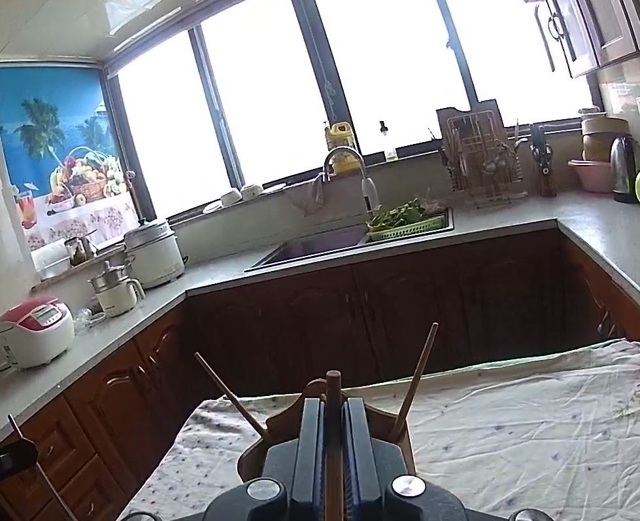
The actual distance between the spot at pixel x=307, y=264 and the spot at pixel x=418, y=260 is close to 1.3 feet.
The camera is separated from the spot at pixel x=229, y=14 by 6.5 feet.
The distance between the camera and the spot at pixel x=307, y=264 comes out to 4.6 feet.
Measured from the camera, the spot at pixel x=352, y=20 is 5.9 feet away.
Along the camera's viewing axis, the spot at pixel x=336, y=42 is 6.1 feet out.
